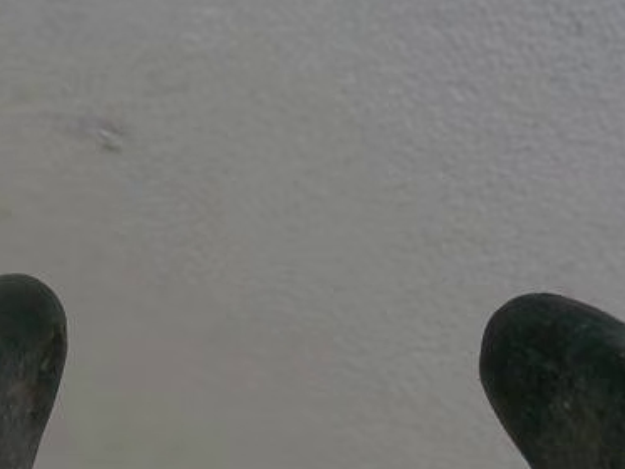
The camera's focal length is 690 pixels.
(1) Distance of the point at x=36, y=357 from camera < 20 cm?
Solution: yes
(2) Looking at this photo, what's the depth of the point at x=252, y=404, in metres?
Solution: 0.310 m
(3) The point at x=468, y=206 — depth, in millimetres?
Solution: 245 mm
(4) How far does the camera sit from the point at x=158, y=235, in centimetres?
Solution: 27.3 cm
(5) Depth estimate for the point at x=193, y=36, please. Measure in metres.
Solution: 0.231 m
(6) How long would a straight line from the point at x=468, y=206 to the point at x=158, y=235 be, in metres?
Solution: 0.121 m
